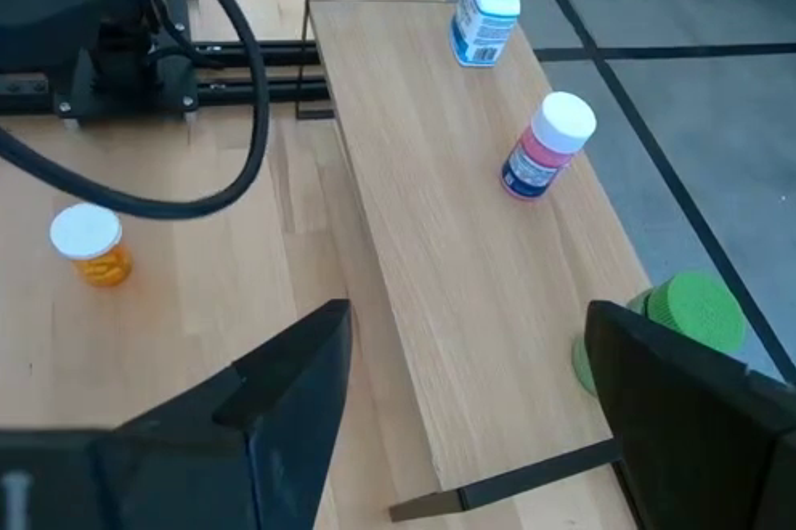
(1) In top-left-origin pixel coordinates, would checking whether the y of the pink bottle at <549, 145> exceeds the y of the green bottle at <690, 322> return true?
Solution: no
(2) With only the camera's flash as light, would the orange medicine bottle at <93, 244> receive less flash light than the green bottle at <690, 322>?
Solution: yes
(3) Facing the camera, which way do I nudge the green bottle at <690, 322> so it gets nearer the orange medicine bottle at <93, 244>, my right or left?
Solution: right
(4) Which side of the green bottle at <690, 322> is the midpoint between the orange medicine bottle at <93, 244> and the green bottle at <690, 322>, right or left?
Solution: left
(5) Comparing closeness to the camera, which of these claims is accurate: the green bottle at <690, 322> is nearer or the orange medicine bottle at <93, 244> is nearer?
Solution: the green bottle is nearer
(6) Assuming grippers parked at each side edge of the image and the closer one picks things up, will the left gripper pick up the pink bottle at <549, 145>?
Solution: no
